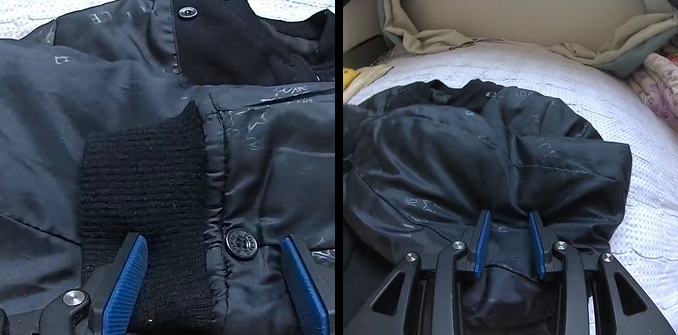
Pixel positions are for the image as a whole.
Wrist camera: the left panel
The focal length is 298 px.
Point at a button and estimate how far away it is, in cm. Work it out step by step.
Position in the image: (241, 242)
Edges: (225, 234), (256, 252)
Size in the image = √((256 - 225)² + (252 - 234)²) = 36 px
Actual size ≈ 1.3 cm
Distance = focal length · actual size / size in the image = 298 · 1.3 / 36 = 10.8 cm
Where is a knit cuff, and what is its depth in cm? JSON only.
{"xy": [141, 186], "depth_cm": 11.4}
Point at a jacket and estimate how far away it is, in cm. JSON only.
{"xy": [25, 128], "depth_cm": 11.4}
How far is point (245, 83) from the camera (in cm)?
18.9
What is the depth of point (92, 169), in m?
0.115
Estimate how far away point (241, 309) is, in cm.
9.3
